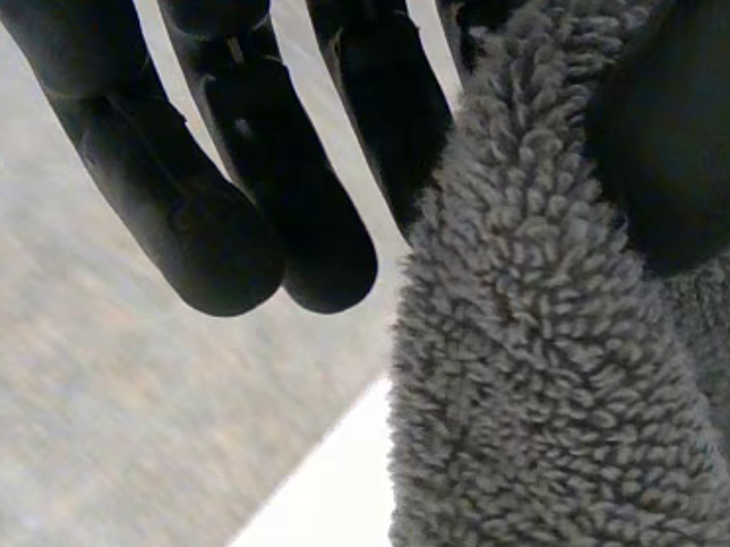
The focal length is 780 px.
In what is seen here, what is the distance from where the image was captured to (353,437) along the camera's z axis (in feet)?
2.021

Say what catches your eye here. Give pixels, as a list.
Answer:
- towel [583, 494]

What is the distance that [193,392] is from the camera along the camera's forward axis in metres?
0.647

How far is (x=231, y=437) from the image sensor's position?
0.653 m

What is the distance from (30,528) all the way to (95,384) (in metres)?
0.123

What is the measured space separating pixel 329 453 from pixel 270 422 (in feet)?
0.201

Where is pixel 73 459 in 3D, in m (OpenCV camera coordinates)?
(-0.230, 0.149, 0.630)

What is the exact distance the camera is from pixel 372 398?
650 mm

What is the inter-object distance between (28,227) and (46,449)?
17.4cm

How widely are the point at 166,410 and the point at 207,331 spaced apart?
72 millimetres

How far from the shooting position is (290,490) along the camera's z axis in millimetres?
637

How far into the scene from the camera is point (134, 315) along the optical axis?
63.9 cm

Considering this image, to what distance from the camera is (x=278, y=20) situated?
2.171ft

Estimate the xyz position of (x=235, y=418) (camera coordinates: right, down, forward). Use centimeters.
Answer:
(-10.7, 12.1, 65.3)

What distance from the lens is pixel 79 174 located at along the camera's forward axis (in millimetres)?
632
